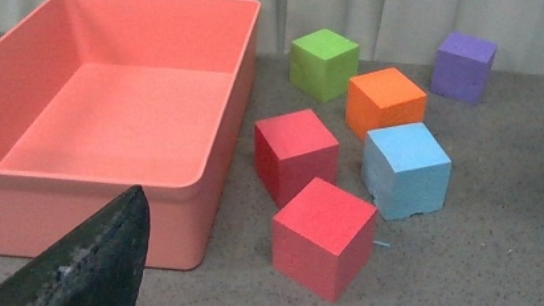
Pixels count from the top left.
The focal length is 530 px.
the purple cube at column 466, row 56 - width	6.4 cm
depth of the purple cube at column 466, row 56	63.0 cm
